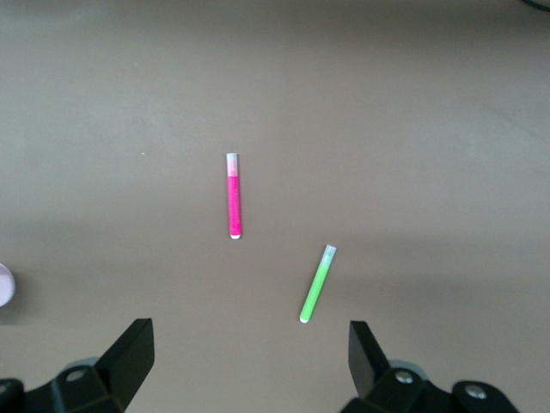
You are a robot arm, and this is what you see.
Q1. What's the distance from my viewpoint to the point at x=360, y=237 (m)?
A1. Its depth is about 0.524 metres.

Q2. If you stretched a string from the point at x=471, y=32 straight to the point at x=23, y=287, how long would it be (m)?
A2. I'd say 0.812 metres.

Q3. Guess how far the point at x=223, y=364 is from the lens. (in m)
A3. Somewhere near 0.553 metres.

